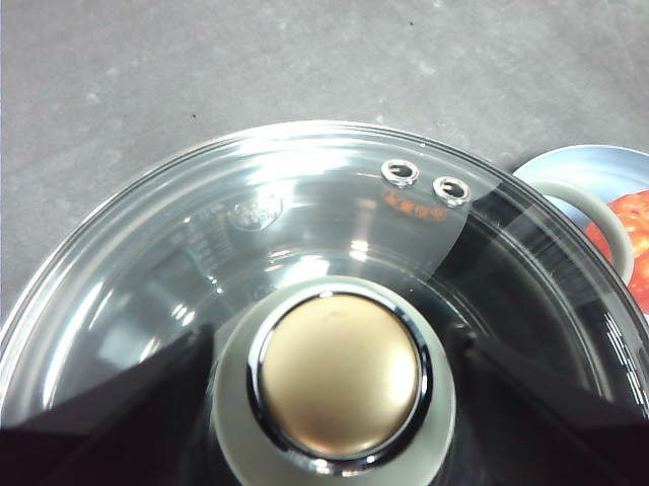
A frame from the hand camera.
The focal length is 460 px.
**Question:** How far is the point at 414,401 from me, looking through this camera?
**Answer:** 11.4 cm

**Question:** Depth reading at the knob at 340,381?
**Answer:** 11.6 cm

**Question:** Let me know the depth of the point at 267,221.
**Answer:** 21.2 cm

**Question:** Which lies at a shorter distance from the camera: the point at 155,258 or the point at 498,85?
**Answer:** the point at 155,258

**Question:** what is distance of the point at 69,20 to the camera
**Answer:** 44.2 cm

**Question:** Give me the range from the camera to the point at 267,433.
**Answer:** 11.2 cm

**Question:** At what distance from the camera does the point at 547,244 appear?
**Answer:** 18.9 cm

